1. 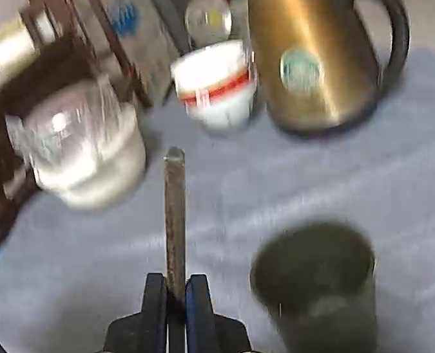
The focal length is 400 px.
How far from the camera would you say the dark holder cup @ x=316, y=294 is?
Around 284 mm

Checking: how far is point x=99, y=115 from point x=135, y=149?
Around 76 mm

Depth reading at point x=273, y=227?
Around 419 mm

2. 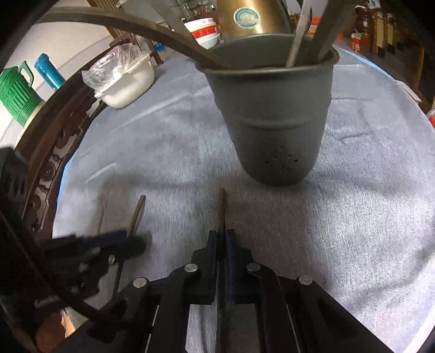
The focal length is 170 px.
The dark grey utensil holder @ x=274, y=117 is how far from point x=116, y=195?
Around 207 mm

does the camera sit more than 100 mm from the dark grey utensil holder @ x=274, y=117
Nope

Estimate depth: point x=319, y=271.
Around 95 mm

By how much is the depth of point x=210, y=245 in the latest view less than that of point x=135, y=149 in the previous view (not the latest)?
467 mm

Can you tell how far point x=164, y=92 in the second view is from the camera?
Around 288 mm

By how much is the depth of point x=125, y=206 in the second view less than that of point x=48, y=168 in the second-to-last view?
351 mm

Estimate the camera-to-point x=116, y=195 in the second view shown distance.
Around 191 mm

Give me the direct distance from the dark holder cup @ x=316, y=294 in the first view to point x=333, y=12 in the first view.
Around 317 mm

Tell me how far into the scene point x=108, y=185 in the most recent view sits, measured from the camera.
Around 207 mm

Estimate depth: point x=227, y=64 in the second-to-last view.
Around 535 mm

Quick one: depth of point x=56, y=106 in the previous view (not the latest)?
Around 541 mm

